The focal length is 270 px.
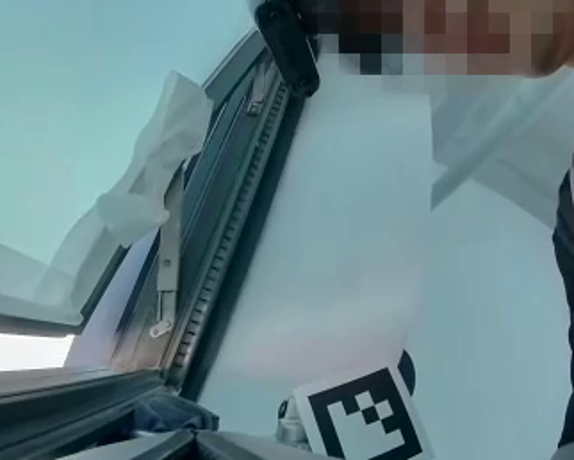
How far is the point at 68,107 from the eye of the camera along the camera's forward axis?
218 millimetres

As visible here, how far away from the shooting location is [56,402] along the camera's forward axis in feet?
0.317

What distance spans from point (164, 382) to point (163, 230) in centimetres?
21.7

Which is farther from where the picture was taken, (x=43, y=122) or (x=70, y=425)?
(x=43, y=122)

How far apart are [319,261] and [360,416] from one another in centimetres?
29.6

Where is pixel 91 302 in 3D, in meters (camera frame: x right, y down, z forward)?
(-0.263, 0.091, 0.292)

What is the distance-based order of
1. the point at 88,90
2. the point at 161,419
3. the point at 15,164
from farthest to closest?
1. the point at 88,90
2. the point at 15,164
3. the point at 161,419

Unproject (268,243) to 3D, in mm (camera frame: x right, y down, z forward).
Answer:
(-28, 20, 429)

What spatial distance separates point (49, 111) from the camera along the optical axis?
196mm

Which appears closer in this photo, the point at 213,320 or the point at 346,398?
the point at 346,398

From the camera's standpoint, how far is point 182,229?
1.271ft

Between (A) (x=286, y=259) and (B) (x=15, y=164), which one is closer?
(B) (x=15, y=164)

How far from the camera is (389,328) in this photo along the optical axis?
392mm

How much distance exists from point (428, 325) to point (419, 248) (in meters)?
0.119

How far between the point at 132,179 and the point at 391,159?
17.05 inches

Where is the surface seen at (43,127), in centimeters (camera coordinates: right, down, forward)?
(-22.3, -11.9, 19.6)

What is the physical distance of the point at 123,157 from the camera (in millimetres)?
326

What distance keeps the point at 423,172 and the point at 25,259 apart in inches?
24.78

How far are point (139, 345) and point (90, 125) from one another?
0.300 metres

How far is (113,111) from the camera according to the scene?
282 mm

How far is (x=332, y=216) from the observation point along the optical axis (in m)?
0.456

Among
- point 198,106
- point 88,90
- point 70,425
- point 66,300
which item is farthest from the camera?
point 198,106

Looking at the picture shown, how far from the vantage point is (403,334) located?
392 millimetres
